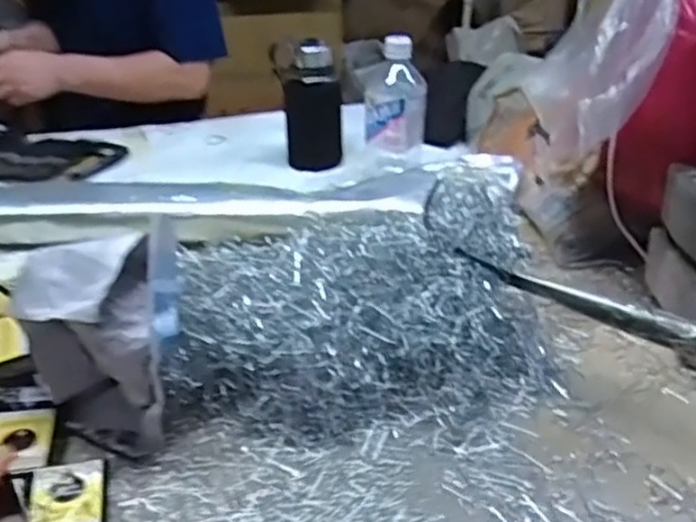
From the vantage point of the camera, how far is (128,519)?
0.46m

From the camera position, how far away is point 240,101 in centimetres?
242.4

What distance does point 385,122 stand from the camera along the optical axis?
86.3cm

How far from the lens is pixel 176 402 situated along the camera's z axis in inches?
20.86

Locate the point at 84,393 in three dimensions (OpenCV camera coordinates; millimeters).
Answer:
(-218, 110, 553)

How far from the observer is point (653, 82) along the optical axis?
0.62 meters

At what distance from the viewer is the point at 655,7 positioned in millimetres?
588

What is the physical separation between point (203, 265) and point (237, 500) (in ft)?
0.63

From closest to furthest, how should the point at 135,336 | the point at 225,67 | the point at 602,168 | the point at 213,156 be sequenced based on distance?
the point at 135,336
the point at 602,168
the point at 213,156
the point at 225,67

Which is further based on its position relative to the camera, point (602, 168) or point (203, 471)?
point (602, 168)

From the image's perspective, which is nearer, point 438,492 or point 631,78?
point 438,492

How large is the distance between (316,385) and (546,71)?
1.361 feet

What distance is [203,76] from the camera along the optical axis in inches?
46.15

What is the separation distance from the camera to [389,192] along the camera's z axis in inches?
30.75

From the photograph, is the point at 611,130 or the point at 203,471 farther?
the point at 611,130

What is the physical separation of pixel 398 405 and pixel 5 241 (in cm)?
49.8

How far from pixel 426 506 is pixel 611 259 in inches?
15.32

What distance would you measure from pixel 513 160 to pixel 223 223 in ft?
1.20

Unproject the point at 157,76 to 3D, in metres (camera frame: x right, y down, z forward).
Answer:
(-0.315, -0.306, 1.112)

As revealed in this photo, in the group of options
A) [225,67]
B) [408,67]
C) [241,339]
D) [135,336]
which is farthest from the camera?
[225,67]

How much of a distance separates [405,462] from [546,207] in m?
0.40

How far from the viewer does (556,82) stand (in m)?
0.71

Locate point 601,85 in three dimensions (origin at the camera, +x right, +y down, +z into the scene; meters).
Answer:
(0.220, -0.153, 0.611)
